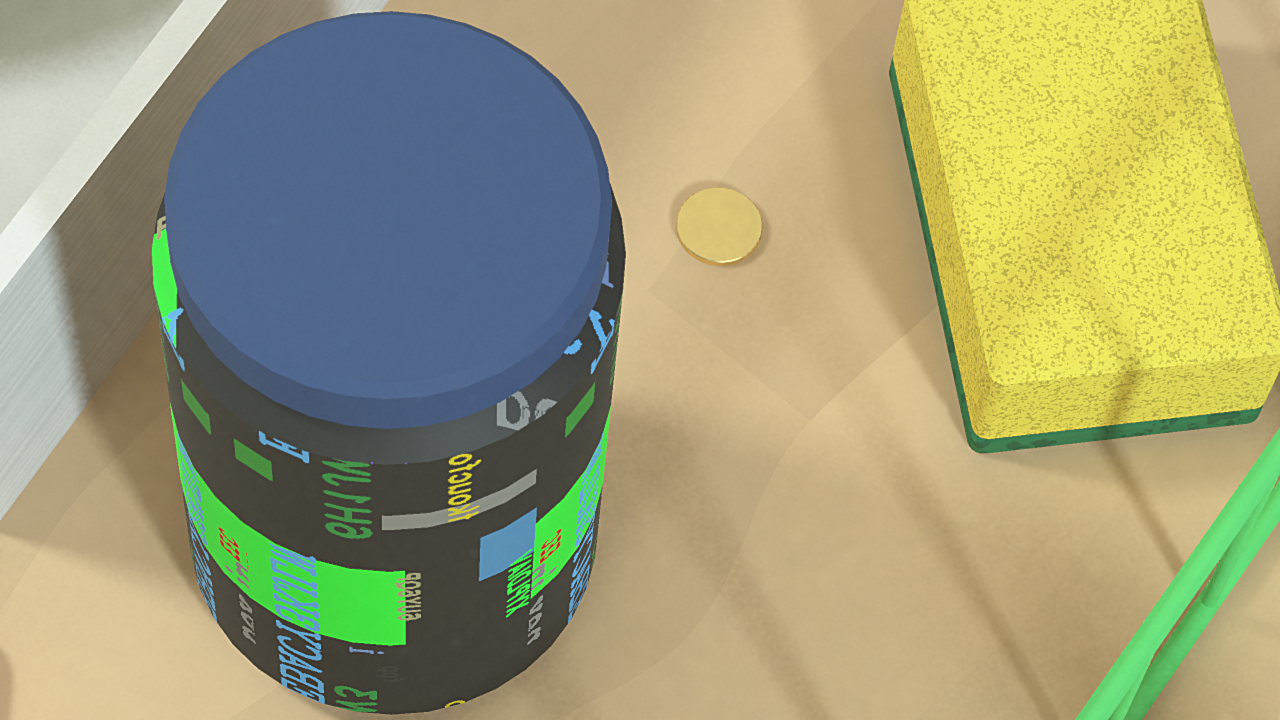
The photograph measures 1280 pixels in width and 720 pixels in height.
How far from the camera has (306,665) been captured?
68.8cm

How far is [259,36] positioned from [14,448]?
0.314 ft

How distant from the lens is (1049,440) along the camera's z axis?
740 mm

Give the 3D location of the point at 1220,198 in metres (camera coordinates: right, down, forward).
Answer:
(0.119, -0.033, 0.733)

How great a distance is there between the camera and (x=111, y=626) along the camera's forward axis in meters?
0.714

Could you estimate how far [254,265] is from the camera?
1.954 ft

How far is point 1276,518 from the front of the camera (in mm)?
734

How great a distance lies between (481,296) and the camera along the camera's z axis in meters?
0.595

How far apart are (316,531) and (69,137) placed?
0.165 m

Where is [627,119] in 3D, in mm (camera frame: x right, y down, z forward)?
(-3, -52, 775)

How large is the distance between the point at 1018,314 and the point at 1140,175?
42mm

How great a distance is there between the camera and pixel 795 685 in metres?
0.716

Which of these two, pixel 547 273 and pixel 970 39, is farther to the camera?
pixel 970 39

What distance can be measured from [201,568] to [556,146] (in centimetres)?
13.6

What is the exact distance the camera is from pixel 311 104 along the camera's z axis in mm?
611

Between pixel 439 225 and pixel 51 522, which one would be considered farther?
pixel 51 522

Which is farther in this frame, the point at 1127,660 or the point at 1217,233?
the point at 1217,233
